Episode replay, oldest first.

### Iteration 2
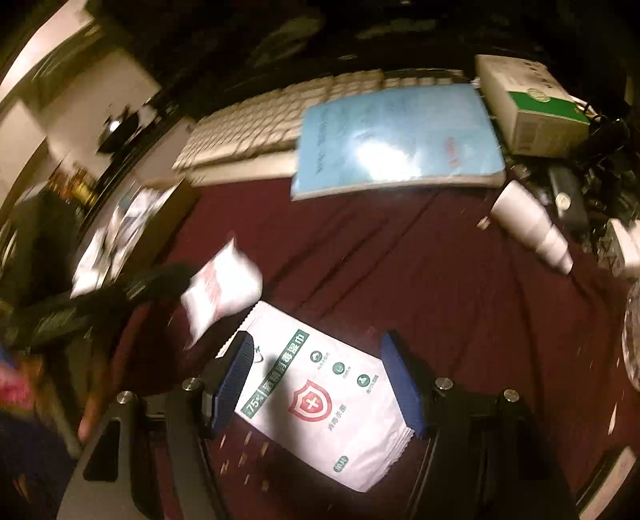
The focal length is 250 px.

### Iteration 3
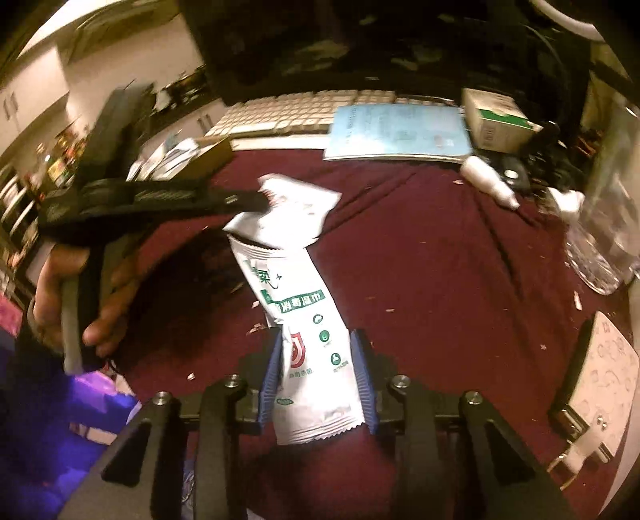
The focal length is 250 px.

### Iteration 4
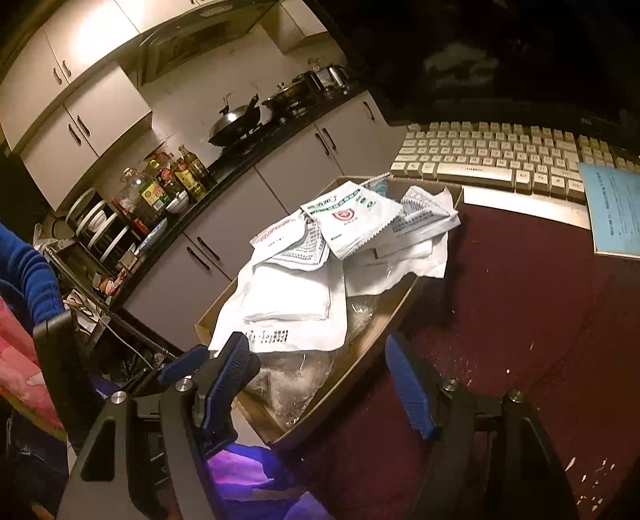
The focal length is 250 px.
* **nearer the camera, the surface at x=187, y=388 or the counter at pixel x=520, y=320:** The surface at x=187, y=388.
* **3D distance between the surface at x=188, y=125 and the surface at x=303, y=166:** 739 mm.
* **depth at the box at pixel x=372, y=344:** 150 mm.
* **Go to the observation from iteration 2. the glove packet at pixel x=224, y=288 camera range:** 168 mm.
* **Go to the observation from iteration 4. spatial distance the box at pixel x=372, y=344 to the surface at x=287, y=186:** 969 mm.
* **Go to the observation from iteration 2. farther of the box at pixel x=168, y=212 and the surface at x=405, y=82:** The box at pixel x=168, y=212.
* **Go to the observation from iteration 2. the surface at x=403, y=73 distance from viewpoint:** 191 mm.
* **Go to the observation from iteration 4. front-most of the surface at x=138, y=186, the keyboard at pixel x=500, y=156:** The keyboard at pixel x=500, y=156.
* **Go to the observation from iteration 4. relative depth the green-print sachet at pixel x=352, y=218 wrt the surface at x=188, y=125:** -860 mm.
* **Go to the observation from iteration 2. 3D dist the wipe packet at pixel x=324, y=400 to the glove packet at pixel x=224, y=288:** 104 mm.
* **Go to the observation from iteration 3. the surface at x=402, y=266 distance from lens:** 156 mm.
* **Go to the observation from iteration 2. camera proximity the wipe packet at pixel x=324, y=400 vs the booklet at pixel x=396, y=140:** The wipe packet.
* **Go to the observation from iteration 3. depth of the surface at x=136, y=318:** 168 mm.
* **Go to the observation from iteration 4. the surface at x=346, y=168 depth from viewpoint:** 1191 mm.
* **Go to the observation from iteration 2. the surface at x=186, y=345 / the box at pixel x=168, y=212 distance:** 173 mm.
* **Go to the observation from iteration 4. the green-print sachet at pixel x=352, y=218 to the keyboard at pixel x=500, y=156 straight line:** 212 mm.
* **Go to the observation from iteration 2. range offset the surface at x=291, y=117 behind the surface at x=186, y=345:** 70 mm.
